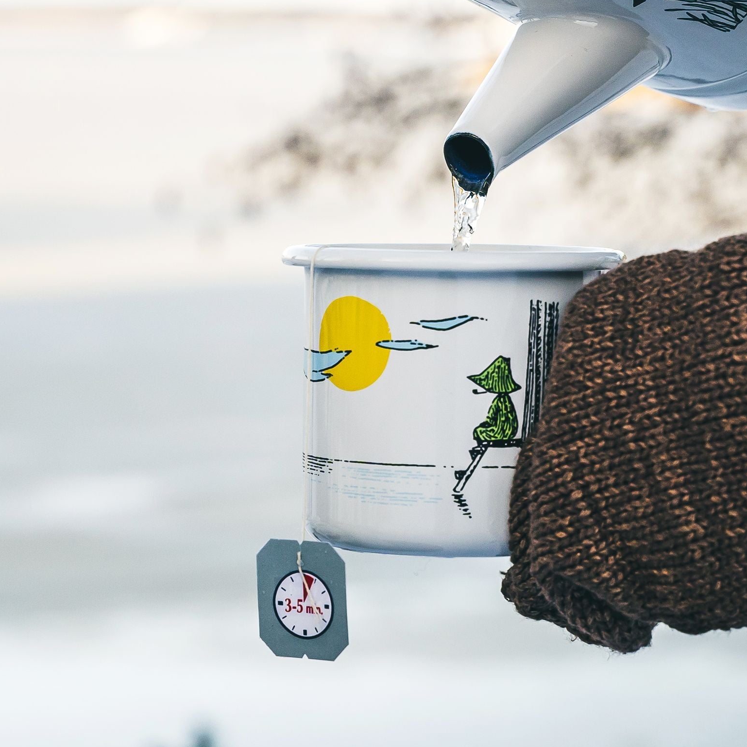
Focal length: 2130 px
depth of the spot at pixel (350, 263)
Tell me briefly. It's about 57.3 cm away.
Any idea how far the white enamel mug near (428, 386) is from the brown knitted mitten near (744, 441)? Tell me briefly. approx 9.6 cm
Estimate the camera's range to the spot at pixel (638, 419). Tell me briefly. 54.1 cm or so.
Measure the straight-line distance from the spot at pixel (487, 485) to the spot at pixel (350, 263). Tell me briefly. Somewhere around 7.1 cm.
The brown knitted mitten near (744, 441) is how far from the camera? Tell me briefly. The camera is 52.7 cm from the brown knitted mitten near (744, 441).
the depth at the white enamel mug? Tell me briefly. Somewhere near 57.4 cm.
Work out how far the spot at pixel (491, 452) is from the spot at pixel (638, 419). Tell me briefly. Roughly 5.5 cm.
